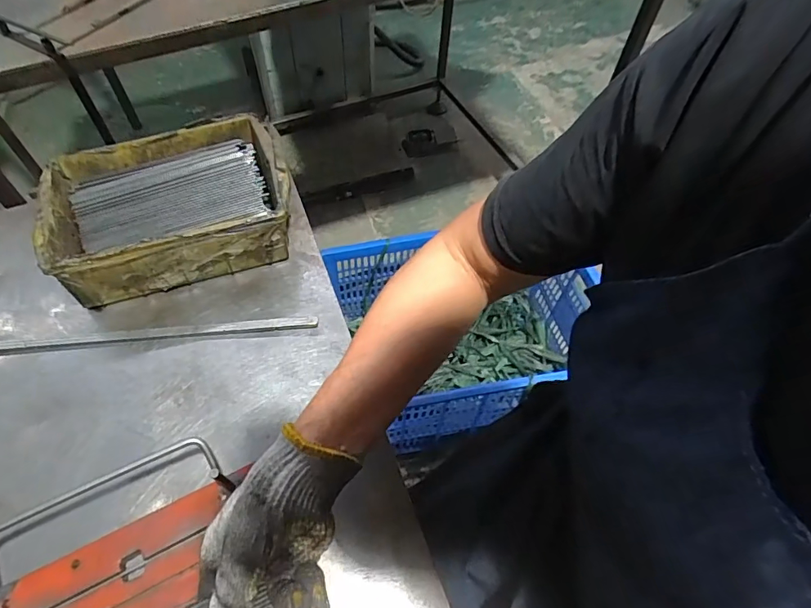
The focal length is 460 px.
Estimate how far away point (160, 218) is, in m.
0.479
